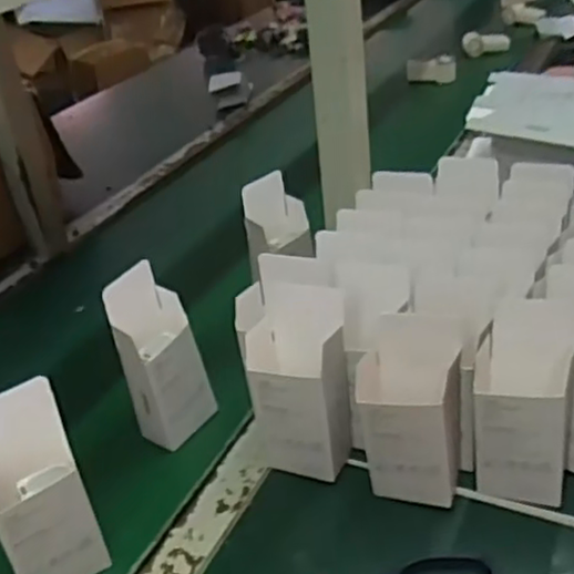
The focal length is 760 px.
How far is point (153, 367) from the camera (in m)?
0.647
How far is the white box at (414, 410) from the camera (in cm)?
58.9
